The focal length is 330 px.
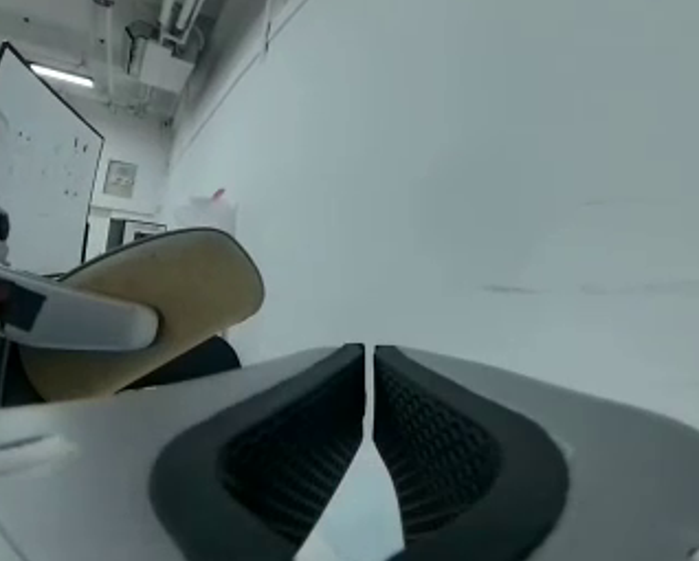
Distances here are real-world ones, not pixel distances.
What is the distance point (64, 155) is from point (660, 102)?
7.035ft

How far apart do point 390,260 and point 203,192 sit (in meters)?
1.833

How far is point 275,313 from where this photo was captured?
3.366ft

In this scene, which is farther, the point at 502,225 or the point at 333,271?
the point at 333,271

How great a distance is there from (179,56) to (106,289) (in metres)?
3.270

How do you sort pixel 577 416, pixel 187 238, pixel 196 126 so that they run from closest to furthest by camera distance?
1. pixel 577 416
2. pixel 187 238
3. pixel 196 126

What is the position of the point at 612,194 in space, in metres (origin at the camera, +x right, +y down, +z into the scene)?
(0.308, -0.084, 0.317)

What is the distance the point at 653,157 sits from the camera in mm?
271

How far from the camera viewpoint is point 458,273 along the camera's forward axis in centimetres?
50.5

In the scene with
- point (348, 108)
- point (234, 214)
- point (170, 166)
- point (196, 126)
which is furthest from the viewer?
point (170, 166)

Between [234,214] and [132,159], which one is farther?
[132,159]

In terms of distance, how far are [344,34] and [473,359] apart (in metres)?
0.899

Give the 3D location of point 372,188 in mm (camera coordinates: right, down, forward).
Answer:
(48, -190, 672)

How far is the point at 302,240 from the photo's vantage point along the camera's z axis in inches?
35.68

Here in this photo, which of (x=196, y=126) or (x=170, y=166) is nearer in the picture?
(x=196, y=126)

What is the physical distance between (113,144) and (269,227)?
4402 millimetres

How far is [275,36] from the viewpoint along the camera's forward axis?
124.8 centimetres

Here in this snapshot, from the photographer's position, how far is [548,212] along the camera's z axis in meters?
0.384

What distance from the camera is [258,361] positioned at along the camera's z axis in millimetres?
1115

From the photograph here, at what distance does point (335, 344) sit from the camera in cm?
76.8

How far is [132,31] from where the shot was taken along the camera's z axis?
2056mm

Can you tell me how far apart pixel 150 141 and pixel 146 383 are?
4447mm

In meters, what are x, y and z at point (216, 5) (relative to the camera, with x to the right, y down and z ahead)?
(-1.297, -2.425, 2.272)
